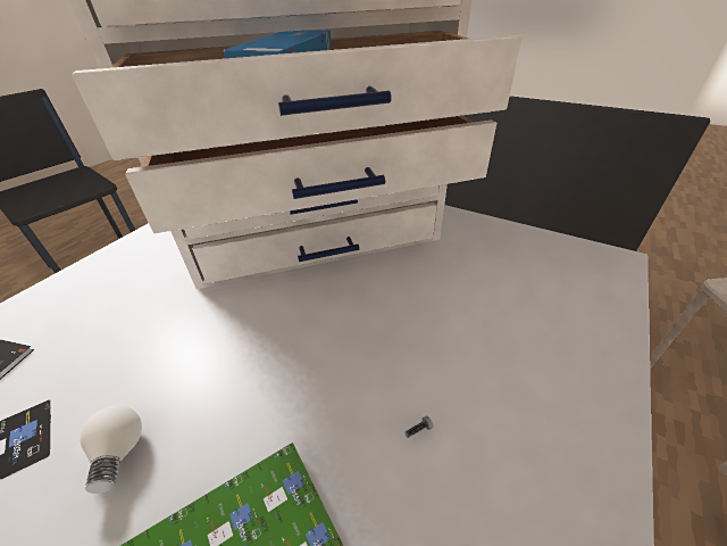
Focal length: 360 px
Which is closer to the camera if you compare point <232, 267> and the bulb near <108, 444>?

The bulb near <108, 444> sits closer.

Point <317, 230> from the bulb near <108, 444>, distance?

Around 15.4 inches.

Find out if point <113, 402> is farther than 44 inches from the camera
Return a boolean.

false

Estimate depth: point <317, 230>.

Somewhere near 24.0 inches.

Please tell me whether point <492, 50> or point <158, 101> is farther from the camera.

The farther one is point <492, 50>.

